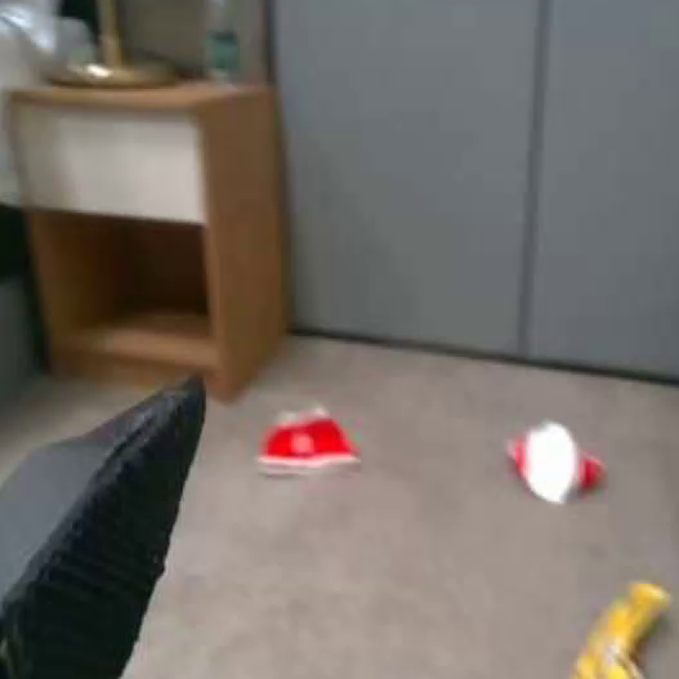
[INFO] the rounder red-and-white packet at (x=553, y=461) observed depth (mm): 1037
[INFO] shallower of the green label and the crinkled yellow wrapper: crinkled yellow wrapper
[INFO] the flat red-and-white packet at (x=308, y=446) overall length (mm): 146
[INFO] the flat red-and-white packet at (x=308, y=446) distance from the rounder red-and-white packet at (x=553, y=461) (mm): 410
